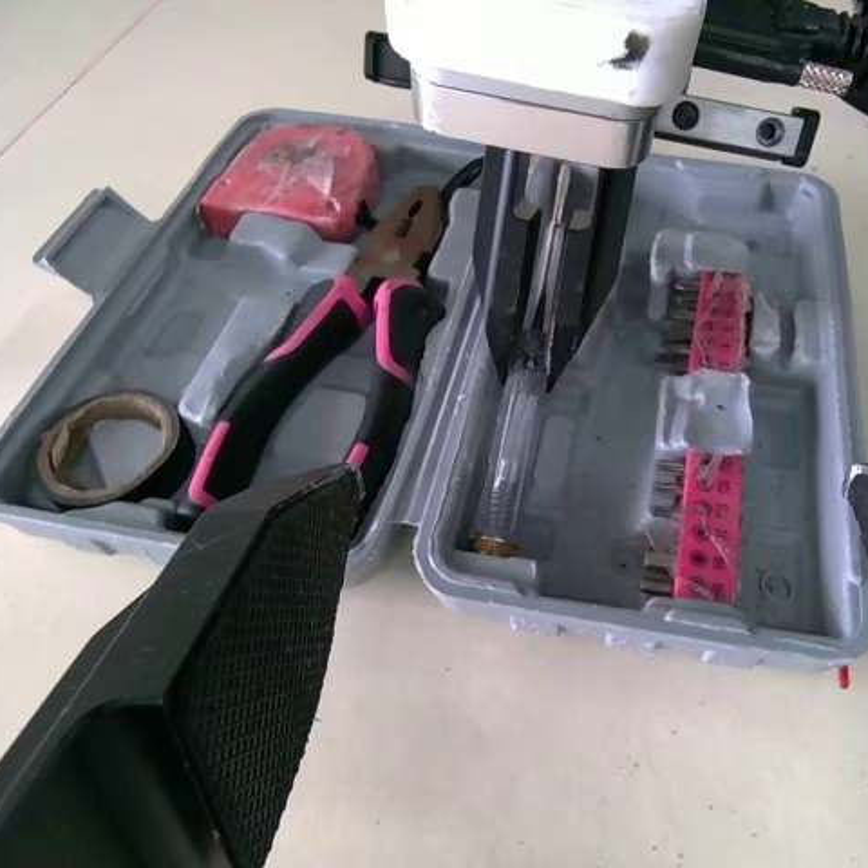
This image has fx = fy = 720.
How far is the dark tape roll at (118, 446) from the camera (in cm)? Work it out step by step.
Real span: about 4.3 cm
Endpoints: (37, 457), (190, 438)
Span in the image = sqrt((190 - 37)^2 + (457 - 438)^2) = 154 px
Distance from the camera = focal length * real span / span in the image = 720 * 4.3 / 154 = 20.1 cm
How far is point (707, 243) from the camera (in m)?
0.260
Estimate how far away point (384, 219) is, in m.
0.271
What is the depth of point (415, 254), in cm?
25.5
